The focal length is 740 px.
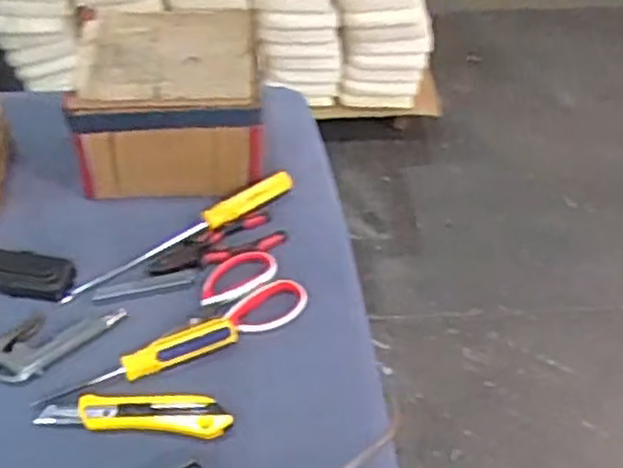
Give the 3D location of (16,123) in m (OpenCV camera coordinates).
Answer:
(-0.432, -0.163, 1.056)

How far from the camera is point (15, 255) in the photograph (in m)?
0.785

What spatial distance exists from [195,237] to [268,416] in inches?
9.48

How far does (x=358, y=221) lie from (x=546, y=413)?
694 millimetres

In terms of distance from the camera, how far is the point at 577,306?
1.776m

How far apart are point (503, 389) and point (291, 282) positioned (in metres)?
0.972

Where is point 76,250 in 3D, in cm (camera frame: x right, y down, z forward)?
(-25.6, 1.8, 78.5)

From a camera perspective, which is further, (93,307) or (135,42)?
(135,42)

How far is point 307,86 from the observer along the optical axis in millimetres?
2123

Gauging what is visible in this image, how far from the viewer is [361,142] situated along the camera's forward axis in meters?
2.178

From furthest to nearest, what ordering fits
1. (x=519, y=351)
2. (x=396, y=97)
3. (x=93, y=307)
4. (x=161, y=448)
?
(x=396, y=97), (x=519, y=351), (x=93, y=307), (x=161, y=448)

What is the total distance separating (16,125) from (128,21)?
0.270 metres

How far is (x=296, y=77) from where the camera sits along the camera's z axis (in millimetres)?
2110

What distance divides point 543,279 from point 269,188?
1.177 meters

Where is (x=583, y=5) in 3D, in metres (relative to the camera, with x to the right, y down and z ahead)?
(0.930, -0.784, 2.718)

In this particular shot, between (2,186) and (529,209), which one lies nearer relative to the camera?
(2,186)

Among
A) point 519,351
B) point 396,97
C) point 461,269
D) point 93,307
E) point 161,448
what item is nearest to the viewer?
point 161,448

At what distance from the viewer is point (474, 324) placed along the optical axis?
69.14 inches

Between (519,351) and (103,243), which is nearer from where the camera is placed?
(103,243)

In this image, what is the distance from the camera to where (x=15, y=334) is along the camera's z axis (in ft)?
2.335

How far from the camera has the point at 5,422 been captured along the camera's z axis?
64.5 centimetres

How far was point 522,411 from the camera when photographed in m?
1.552

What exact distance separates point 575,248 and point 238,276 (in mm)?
1327
